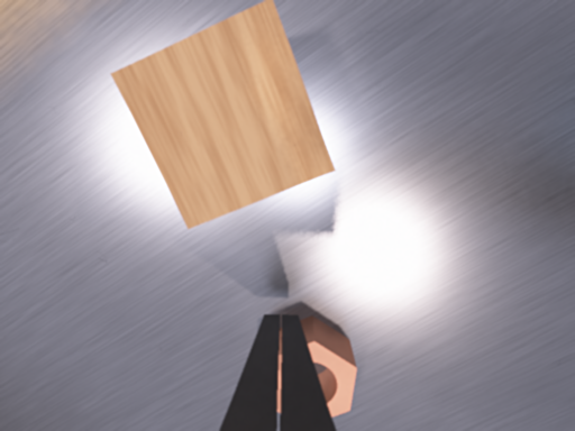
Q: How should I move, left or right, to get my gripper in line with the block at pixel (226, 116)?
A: left
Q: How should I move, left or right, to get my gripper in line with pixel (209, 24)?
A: left
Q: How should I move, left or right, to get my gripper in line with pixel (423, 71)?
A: right
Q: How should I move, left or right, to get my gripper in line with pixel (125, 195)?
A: left
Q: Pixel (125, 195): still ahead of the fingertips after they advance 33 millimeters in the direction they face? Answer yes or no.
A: No
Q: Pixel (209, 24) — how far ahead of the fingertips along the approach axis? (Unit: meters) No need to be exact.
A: 0.01
